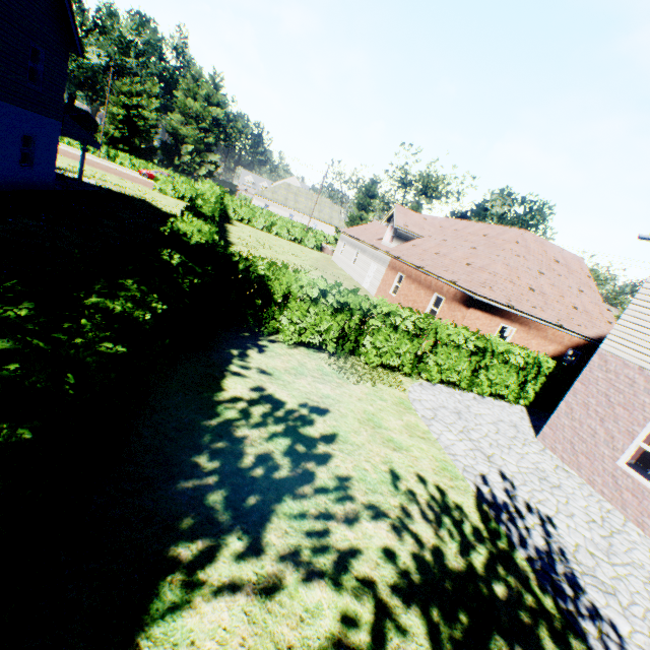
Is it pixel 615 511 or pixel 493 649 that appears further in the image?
pixel 615 511

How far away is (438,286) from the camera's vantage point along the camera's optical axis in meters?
18.1

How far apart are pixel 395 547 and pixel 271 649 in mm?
2283

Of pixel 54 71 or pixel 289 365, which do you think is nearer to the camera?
pixel 289 365

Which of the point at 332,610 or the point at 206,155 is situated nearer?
the point at 332,610

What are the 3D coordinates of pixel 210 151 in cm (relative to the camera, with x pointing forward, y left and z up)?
(7875, 2769, 4196)

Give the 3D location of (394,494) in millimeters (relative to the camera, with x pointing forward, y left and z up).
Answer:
(5922, -1268, -3081)

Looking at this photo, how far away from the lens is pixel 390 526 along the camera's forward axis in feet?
17.1

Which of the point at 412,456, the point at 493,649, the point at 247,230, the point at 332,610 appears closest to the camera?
the point at 332,610

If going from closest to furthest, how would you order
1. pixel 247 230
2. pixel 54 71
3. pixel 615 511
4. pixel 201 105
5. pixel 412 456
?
pixel 412 456
pixel 615 511
pixel 54 71
pixel 247 230
pixel 201 105

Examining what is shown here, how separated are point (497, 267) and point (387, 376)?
9.92 metres

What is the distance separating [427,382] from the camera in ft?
39.3

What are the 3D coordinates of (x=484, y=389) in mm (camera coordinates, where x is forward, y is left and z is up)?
(12922, -6360, -2564)

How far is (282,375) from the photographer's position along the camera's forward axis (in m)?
8.43

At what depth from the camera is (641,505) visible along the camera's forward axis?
8086 mm

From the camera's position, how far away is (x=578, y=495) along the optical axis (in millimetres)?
8445

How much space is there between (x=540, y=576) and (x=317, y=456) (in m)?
4.17

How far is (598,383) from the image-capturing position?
31.7ft

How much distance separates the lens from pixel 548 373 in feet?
43.1

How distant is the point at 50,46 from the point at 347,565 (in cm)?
2251

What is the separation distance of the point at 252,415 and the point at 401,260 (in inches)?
728

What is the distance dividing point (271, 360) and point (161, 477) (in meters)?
4.69

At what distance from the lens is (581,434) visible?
9.72 meters
